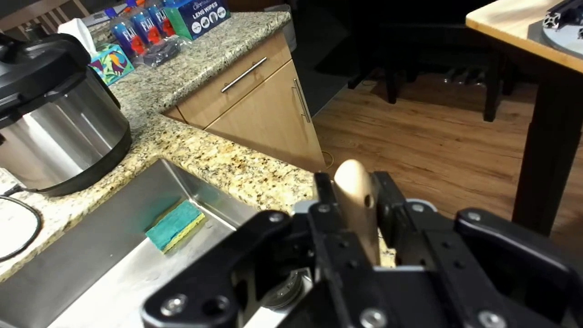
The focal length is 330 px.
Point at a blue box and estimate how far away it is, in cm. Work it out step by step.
Position in the image: (195, 15)
Opposite edges: (169, 20), (225, 20)
Span in pixels = 225 - 169 = 56 px
Real span ≈ 18.9 cm
Distance = focal length * real span / span in pixels = 330 * 18.9 / 56 = 111.4 cm
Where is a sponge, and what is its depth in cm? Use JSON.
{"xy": [185, 217], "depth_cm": 72.8}
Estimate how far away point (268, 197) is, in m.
0.50
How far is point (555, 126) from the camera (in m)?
0.66
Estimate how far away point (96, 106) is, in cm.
64.1
